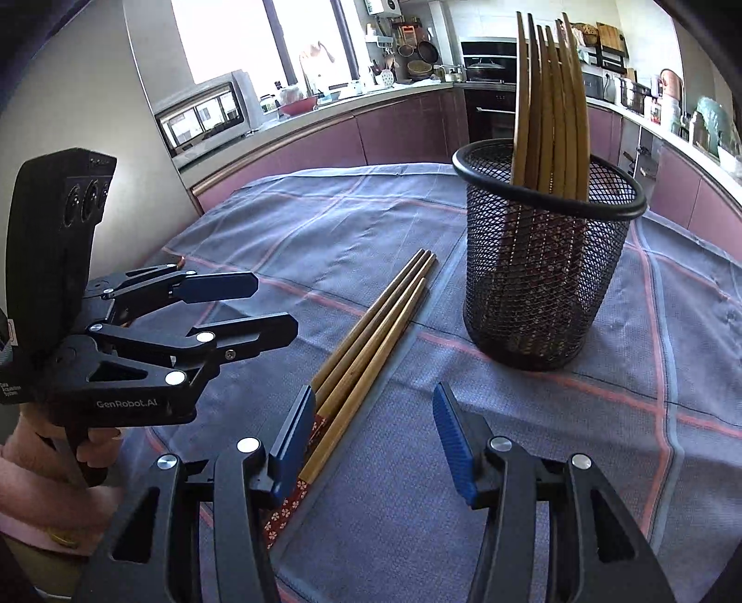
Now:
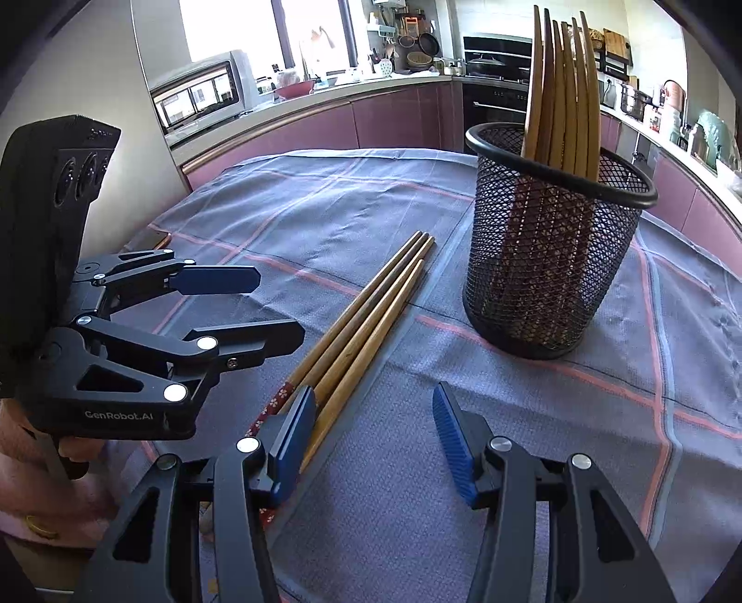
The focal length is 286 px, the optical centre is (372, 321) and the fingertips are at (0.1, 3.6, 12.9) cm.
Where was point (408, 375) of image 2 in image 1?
[410, 391]
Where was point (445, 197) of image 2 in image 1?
[447, 212]
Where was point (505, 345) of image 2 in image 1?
[504, 358]
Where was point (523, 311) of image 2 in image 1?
[518, 326]
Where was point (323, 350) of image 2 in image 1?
[331, 370]
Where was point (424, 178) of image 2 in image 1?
[426, 193]
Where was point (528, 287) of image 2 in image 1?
[523, 303]
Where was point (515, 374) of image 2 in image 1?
[514, 386]
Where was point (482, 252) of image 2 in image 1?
[477, 272]
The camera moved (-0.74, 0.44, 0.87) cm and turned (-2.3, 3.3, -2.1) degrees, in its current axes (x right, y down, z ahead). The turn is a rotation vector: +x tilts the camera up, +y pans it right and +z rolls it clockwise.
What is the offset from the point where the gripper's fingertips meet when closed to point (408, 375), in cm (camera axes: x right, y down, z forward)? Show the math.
In image 1: (410, 391)
Lens distortion: small
Corrected for the turn = (410, 391) rotated by (2.3, -3.3, 2.1) degrees = (391, 380)
Parallax in x = 391 - 408 = -17 px
Pixels from centre = 391 - 372 = 19 px
Depth = (focal length * move right - pixels from centre * move ahead) / parallax = (286 * (-0.74) - 19 * 0.87) / (-17) = (-211.64 - 16.53) / (-17) = -228.17 / (-17) = 13.4 cm
Right of the camera = (x - centre x) * depth / focal length = (408 - 372) * 13.4 / 286 = 1.7 cm
Down from the camera = (y - centre y) * depth / focal length = (375 - 321) * 13.4 / 286 = 2.5 cm
Offset = (right, down, depth) - fingertips = (1.7, 2.5, 13.4) - (0.1, 3.6, 12.9) = (1.6, -1.1, 0.5) cm
Between the fingers? maybe
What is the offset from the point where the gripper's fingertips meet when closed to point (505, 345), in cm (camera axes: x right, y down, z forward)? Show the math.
In image 1: (504, 358)
Lens distortion: small
Corrected for the turn = (504, 358) rotated by (2.3, -3.3, 2.1) degrees = (483, 350)
Parallax in x = 483 - 505 = -22 px
Pixels from centre = 483 - 372 = 111 px
Depth = (focal length * move right - pixels from centre * move ahead) / parallax = (286 * (-0.74) - 111 * 0.87) / (-22) = (-211.64 - 96.57) / (-22) = -308.21 / (-22) = 14.0 cm
Right of the camera ~ 7.1 cm
Down from the camera ~ 1.3 cm
Offset = (right, down, depth) - fingertips = (7.1, 1.3, 14.0) - (0.1, 3.6, 12.9) = (7.0, -2.3, 1.1) cm
Between the fingers? no
